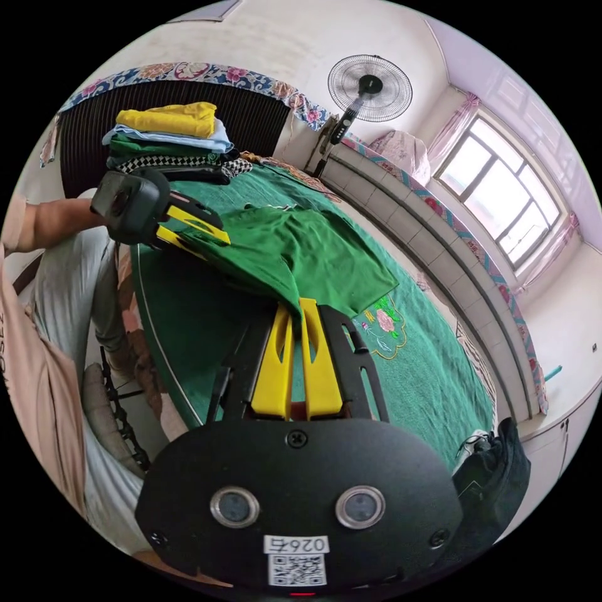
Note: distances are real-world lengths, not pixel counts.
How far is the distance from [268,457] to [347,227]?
0.645m

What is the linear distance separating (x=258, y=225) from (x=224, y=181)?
0.980 ft

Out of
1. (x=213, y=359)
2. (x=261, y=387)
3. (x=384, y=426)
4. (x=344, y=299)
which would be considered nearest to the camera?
(x=384, y=426)

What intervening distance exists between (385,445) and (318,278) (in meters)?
0.375

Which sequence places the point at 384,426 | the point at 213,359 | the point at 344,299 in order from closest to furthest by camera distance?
1. the point at 384,426
2. the point at 213,359
3. the point at 344,299

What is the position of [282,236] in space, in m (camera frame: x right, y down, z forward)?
(-0.054, -0.178, 0.434)

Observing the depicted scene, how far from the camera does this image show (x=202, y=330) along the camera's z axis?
0.812 ft

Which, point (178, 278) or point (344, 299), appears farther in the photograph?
point (344, 299)

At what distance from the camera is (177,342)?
223mm

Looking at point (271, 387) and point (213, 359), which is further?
point (213, 359)

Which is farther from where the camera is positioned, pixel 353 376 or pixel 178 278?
pixel 178 278

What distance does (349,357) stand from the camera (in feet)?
0.259

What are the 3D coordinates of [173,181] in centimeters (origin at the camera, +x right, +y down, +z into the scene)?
(-46.0, -43.6, 42.9)

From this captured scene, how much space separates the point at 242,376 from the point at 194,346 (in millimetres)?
214

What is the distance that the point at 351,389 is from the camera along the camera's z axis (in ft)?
0.214

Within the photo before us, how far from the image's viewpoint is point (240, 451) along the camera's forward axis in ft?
0.131

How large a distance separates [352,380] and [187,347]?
25.3 cm

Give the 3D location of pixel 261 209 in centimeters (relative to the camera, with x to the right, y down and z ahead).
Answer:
(-12.1, -27.6, 45.9)

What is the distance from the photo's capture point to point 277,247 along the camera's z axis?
1.330 ft

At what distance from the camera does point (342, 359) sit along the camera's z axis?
78 mm

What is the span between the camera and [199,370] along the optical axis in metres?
0.217

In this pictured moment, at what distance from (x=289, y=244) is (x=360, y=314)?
24.3cm

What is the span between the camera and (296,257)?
1.322 ft
